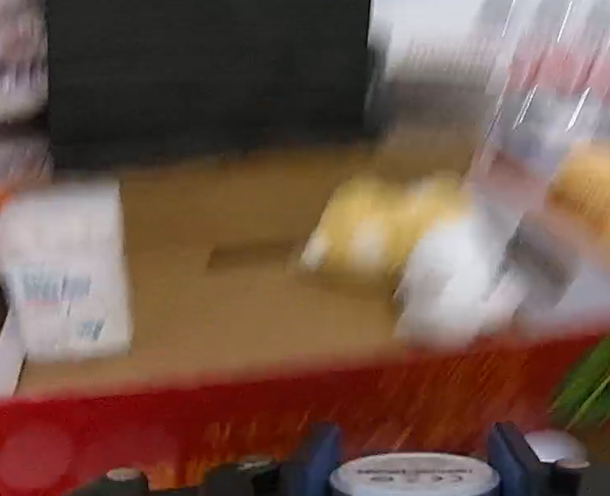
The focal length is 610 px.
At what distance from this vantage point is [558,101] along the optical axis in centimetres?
54.9

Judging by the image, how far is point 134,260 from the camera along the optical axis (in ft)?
1.316

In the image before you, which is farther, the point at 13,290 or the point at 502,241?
the point at 502,241

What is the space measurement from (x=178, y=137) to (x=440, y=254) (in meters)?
0.239

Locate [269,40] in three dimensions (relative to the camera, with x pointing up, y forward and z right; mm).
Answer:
(156, 443, -31)

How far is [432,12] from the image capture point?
55.5 cm

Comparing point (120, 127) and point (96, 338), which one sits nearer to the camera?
point (96, 338)

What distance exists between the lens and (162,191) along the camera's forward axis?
0.390 m

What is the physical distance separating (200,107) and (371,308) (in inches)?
8.35

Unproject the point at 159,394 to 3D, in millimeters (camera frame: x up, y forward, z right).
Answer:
(-46, 186, -48)

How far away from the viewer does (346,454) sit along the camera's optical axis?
0.702ft

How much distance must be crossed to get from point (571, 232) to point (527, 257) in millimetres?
45

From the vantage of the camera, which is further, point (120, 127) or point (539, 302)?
point (120, 127)

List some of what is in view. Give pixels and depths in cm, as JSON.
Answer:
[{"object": "round tin", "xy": [414, 493], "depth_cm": 10.4}]

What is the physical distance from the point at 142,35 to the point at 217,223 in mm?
160

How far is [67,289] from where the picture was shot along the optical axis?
0.934 ft

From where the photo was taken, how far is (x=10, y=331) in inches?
11.58

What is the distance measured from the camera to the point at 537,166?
0.488 metres
